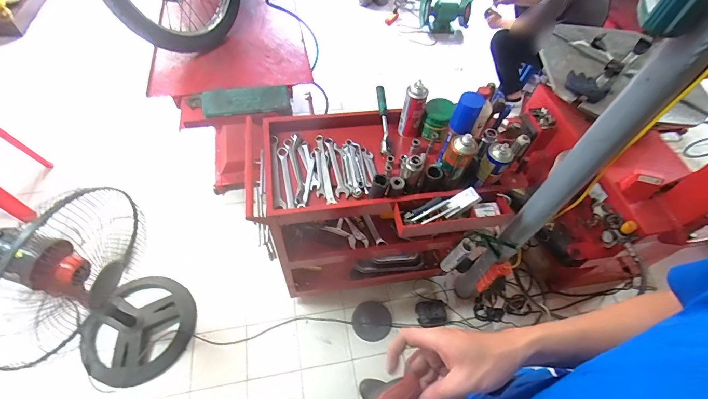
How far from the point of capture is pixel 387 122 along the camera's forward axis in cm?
107.0

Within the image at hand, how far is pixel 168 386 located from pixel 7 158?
128.1cm

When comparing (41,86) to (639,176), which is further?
(41,86)

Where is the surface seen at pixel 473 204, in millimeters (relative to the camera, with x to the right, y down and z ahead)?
(314, 13, 905)

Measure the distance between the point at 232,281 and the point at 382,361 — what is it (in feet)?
2.230

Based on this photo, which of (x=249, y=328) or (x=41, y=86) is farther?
(x=41, y=86)

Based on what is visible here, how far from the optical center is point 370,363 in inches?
51.12

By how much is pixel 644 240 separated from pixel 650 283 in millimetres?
479

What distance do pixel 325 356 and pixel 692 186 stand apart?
128.4 centimetres

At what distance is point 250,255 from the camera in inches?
58.77

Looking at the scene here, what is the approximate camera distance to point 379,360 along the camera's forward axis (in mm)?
1298

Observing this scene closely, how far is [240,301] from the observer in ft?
4.572

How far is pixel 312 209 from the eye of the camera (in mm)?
881

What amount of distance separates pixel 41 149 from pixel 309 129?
4.944 feet

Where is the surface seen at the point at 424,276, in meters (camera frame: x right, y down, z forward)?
(0.296, 0.320, 1.439)

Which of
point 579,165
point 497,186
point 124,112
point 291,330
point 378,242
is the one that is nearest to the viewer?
point 579,165

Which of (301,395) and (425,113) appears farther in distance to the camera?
(301,395)

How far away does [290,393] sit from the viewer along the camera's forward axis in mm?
1235

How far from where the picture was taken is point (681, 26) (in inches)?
19.44

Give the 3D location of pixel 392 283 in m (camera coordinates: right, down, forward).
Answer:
(0.158, 0.350, 1.431)

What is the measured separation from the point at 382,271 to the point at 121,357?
0.992 metres

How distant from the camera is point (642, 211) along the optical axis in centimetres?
108.4

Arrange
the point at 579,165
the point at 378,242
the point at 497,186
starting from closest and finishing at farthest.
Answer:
the point at 579,165
the point at 497,186
the point at 378,242
